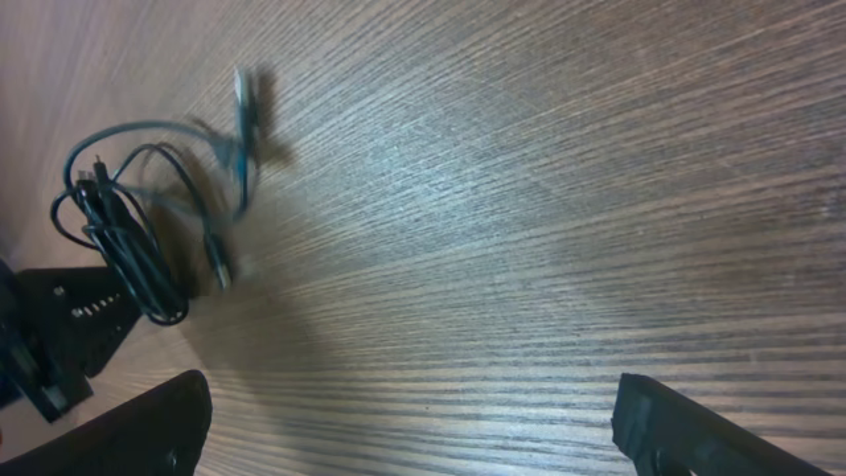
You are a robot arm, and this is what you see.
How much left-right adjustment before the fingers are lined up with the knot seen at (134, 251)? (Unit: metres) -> It comes to 0.185 m to the left.
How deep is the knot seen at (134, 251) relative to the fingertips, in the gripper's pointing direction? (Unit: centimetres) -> About 17.3 cm, forward only.
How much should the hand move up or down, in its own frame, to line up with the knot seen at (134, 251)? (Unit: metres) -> Shift 0.052 m down.
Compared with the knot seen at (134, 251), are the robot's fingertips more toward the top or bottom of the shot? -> The robot's fingertips are nearer the bottom of the shot than the knot seen at (134, 251).
